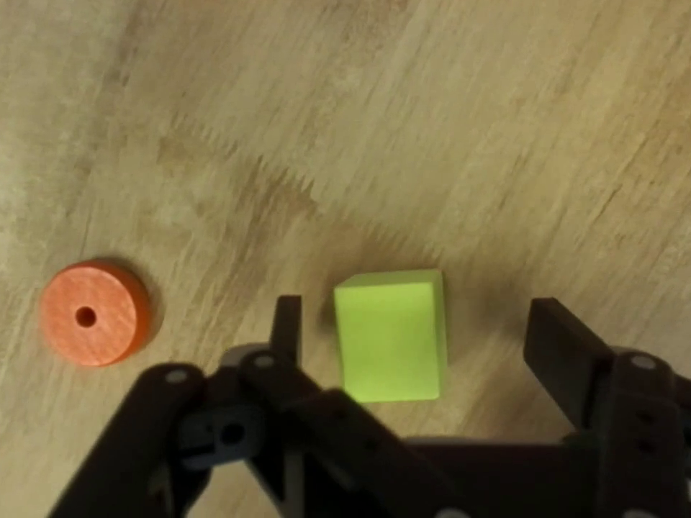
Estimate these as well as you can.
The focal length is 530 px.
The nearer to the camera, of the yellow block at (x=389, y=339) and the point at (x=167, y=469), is the point at (x=167, y=469).
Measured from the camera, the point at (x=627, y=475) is three inches away.
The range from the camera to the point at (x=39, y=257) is seven inches.
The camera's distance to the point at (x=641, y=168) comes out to seven inches.
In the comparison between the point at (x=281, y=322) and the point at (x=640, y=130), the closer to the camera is the point at (x=281, y=322).
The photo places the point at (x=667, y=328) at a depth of seven inches.
